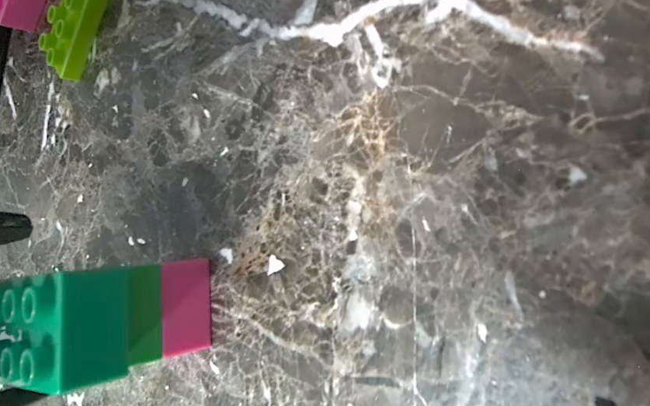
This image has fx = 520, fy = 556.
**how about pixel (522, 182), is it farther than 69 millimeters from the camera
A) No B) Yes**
B

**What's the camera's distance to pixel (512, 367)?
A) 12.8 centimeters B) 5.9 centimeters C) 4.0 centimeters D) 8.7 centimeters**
A

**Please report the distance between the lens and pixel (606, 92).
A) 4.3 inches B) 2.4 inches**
A

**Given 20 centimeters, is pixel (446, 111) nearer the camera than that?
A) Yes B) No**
A

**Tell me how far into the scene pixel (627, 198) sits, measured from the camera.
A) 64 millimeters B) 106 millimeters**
B

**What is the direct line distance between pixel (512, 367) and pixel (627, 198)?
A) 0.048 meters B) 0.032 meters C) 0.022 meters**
A

